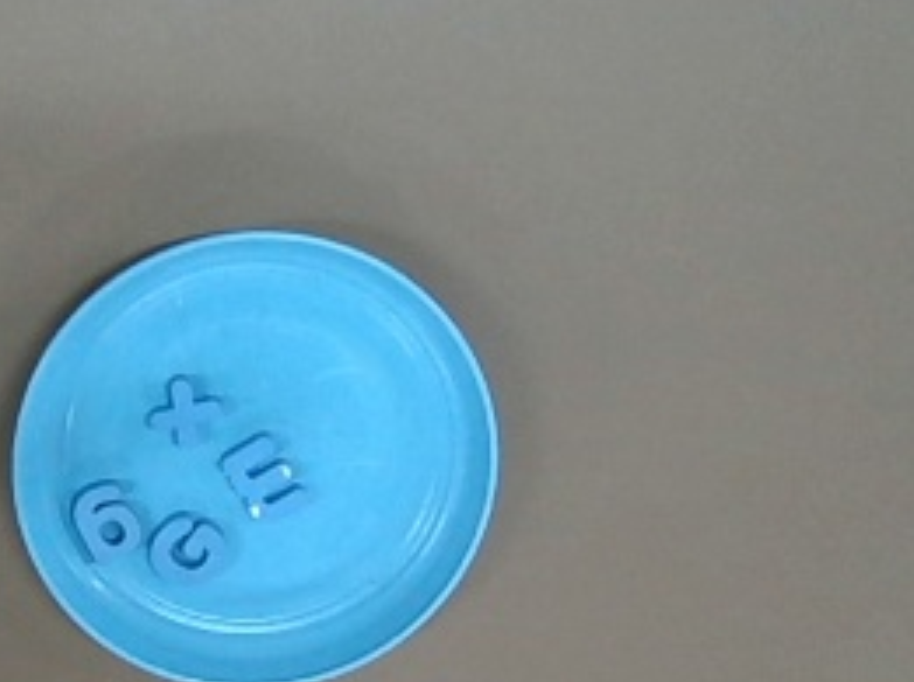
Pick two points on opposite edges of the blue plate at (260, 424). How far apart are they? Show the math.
Real span ≈ 19.5 cm
Edge pixels: (15, 461), (495, 461)
Span in pixels = 495 − 15 = 480 px
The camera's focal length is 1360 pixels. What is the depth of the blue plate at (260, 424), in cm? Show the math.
Depth = focal length × real span ÷ span in pixels = 1360 × 19.5 ÷ 480 = 55.2 cm
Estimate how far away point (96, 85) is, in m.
0.525
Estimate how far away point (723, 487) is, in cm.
59.8
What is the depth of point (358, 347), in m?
0.558
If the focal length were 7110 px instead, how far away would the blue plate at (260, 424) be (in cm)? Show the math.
Depth = focal length × real span ÷ span in pixels = 7110 × 19.5 ÷ 480 = 288.8 cm
